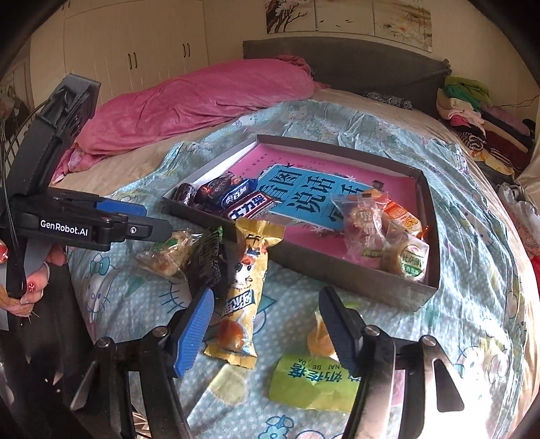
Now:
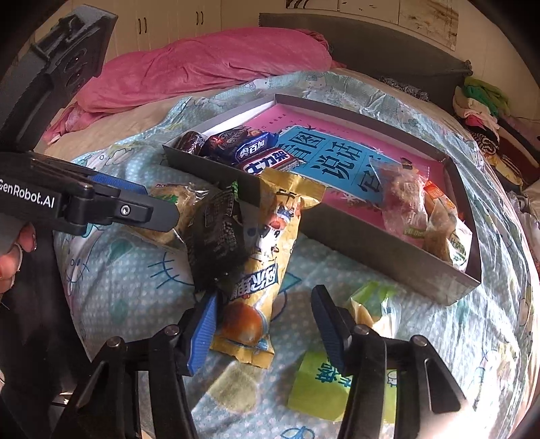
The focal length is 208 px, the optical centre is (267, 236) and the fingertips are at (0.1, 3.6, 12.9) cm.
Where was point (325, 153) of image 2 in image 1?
[300, 190]
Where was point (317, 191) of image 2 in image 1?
[279, 232]
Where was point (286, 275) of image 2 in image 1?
[263, 298]
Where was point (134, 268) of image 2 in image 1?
[148, 298]
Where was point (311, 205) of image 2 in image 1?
[274, 243]
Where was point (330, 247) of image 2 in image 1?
[301, 273]
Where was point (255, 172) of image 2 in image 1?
[237, 218]
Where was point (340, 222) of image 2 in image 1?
[302, 253]
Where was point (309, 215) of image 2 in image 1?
[279, 250]
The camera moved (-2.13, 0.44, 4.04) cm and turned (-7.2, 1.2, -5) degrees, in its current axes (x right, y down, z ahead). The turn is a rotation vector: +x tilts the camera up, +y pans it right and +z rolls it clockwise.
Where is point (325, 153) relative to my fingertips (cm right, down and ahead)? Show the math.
Same point in image 1: (300, 190)
Lens distortion: too large to triangulate
Depth ≈ 21.4 cm
Right of the camera ≈ 6.5 cm
Down from the camera ≈ -9.3 cm
From the fingertips = (right, down, depth) − fingertips = (6.5, -9.3, 21.4) − (0.1, 3.6, 12.9) = (6.4, -12.9, 8.5) cm
Between the fingers? no
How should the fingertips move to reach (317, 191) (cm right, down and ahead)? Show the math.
Same point in image 1: (279, 232)
Lens distortion: small
With the camera's turn undone = (279, 232) rotated by (7.2, -1.2, 5) degrees = (276, 207)
Disparity in x = 276 − 317 = -41 px
Pixels from centre = 276 − 267 = 9 px
Depth = (focal length × move right − pixels from centre × move ahead) ÷ disparity = (208 × (-2.13) − 9 × 4.04) ÷ (-41) = (-443.04 − 36.36) ÷ (-41) = -479.4 ÷ (-41) = 11.7 cm
Right of the camera = (x − centre x) × depth ÷ focal length = (317 − 267) × 11.7 ÷ 208 = 2.8 cm
Down from the camera = (y − centre y) × depth ÷ focal length = (191 − 236) × 11.7 ÷ 208 = -2.5 cm
From the fingertips = (right, down, depth) − fingertips = (2.8, -2.5, 11.7) − (0.1, 3.6, 12.9) = (2.7, -6.1, -1.2) cm
Between the fingers? no
